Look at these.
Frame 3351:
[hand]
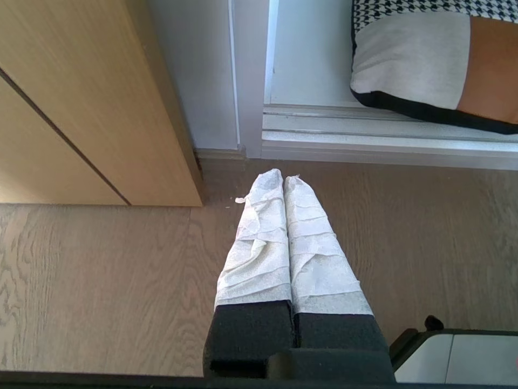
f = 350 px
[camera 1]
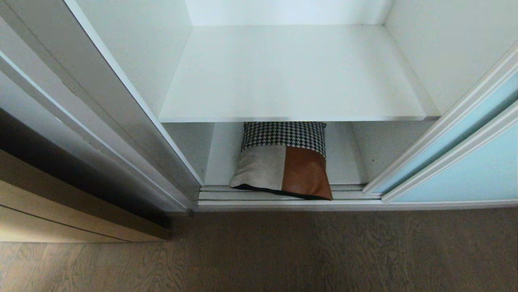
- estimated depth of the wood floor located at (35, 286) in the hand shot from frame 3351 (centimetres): 67.0
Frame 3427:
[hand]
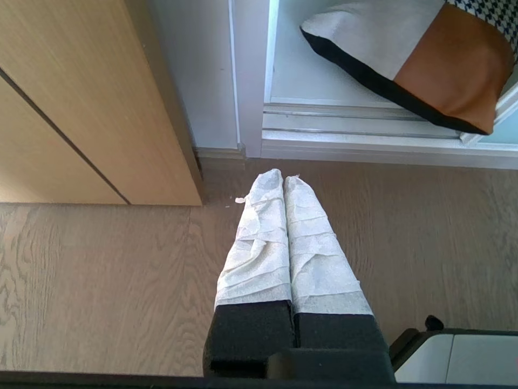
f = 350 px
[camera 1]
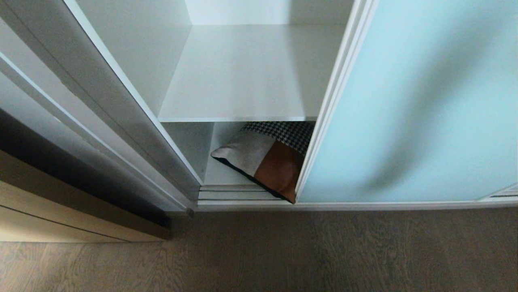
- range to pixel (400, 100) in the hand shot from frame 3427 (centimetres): 70.4
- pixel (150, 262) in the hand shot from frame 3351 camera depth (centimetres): 69.6
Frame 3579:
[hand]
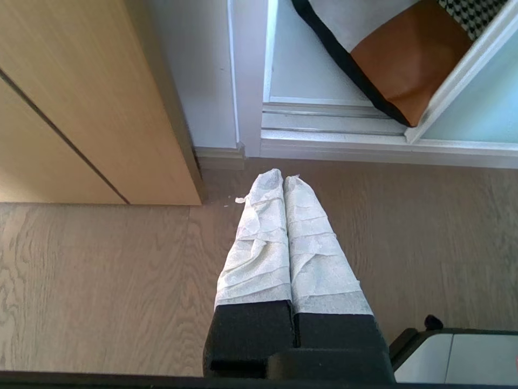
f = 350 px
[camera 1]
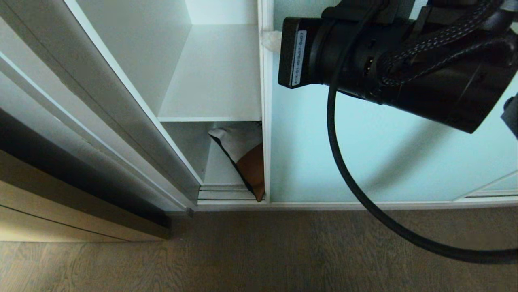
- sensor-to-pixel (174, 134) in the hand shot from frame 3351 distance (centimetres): 45.6
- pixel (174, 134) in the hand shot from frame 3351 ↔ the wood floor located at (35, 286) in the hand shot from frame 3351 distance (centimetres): 47.3
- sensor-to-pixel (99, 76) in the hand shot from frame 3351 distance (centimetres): 35.0
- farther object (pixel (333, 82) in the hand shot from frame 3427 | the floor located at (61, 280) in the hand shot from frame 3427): pixel (333, 82) in the hand shot from frame 3427
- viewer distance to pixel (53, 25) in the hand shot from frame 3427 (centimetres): 29.1
